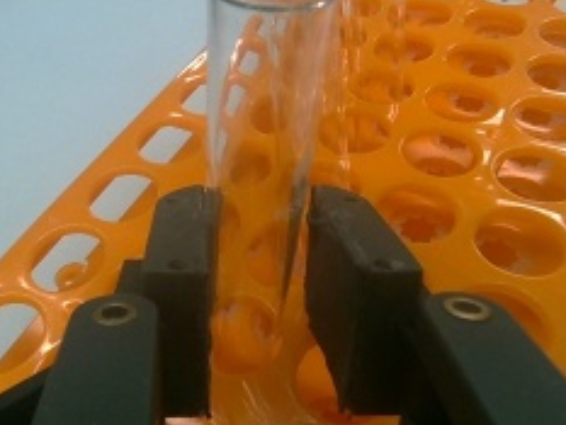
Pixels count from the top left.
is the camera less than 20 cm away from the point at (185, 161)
yes
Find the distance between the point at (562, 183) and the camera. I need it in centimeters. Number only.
13.3
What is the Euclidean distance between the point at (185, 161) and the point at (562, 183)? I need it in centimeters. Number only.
9.2
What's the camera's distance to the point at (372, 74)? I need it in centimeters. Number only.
16.1
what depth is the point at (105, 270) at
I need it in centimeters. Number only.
10.8
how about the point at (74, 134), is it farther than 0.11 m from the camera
yes
